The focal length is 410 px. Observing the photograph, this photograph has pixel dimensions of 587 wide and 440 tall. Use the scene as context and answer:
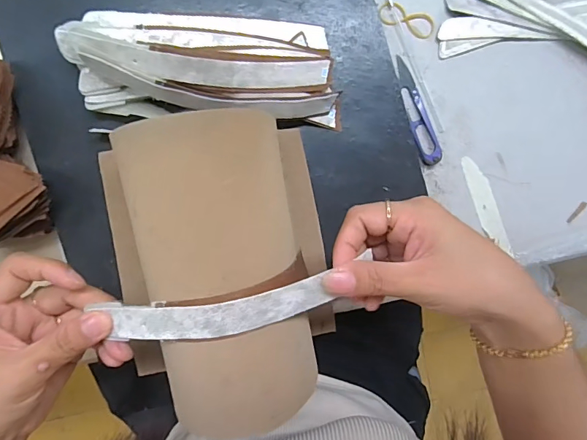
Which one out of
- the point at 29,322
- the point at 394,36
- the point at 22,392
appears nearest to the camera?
the point at 22,392

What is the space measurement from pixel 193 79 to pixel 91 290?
16.2 cm

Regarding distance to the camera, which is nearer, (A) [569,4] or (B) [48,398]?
(B) [48,398]

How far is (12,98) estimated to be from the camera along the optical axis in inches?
12.85

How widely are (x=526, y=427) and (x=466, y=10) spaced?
339 millimetres

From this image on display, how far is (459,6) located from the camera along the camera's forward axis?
366mm

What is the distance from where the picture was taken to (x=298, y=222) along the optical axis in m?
0.33

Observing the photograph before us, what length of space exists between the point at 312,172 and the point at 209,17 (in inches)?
5.90

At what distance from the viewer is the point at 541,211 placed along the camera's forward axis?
1.287ft

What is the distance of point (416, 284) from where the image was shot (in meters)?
0.23

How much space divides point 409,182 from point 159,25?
9.40 inches

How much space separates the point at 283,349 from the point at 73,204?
21.7 cm

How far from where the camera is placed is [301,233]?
1.079ft

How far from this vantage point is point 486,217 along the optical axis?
1.270 ft

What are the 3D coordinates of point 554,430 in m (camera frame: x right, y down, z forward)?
(0.172, 0.139, 0.272)

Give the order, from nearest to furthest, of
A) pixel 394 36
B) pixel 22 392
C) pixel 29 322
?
pixel 22 392
pixel 29 322
pixel 394 36

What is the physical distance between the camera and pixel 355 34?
0.34 meters

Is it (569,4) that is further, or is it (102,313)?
(569,4)

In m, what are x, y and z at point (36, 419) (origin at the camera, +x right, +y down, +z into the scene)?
(-0.166, 0.129, 0.270)

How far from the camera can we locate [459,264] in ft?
0.76

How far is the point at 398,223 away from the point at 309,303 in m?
0.07

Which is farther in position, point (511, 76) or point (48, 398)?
point (511, 76)

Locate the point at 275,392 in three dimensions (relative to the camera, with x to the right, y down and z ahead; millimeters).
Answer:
(-10, 98, 236)
